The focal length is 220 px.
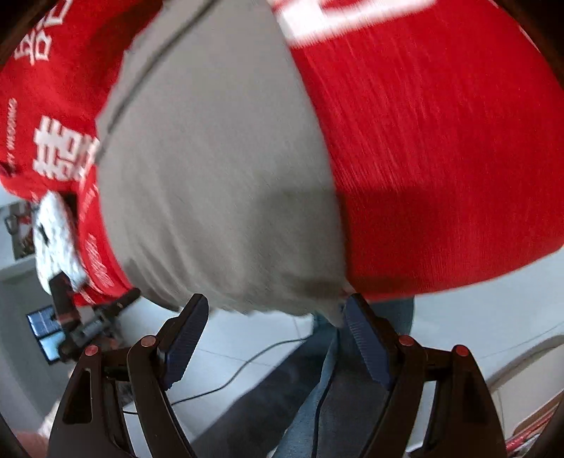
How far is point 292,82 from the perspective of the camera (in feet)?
0.286

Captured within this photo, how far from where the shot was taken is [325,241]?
11.8 cm

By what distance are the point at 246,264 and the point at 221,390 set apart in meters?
1.846

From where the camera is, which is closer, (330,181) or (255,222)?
(330,181)

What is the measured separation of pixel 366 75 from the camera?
75 mm

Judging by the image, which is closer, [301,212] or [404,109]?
[404,109]

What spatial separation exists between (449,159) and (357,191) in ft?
0.178

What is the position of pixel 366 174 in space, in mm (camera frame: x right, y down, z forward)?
(44, -32, 98)

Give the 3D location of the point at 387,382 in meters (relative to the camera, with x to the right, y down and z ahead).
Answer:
(0.038, 0.050, 0.056)

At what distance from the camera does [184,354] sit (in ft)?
0.252

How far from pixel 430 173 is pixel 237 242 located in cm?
12.2

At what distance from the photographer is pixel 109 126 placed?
21.4 cm

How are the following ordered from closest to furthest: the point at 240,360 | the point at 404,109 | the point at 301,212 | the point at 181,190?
1. the point at 404,109
2. the point at 301,212
3. the point at 181,190
4. the point at 240,360

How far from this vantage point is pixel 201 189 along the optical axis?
13.8cm

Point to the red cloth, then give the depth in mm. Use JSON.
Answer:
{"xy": [441, 141], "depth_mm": 74}

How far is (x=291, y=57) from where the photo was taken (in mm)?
83

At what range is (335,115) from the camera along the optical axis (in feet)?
0.297

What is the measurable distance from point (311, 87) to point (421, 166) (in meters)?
0.067
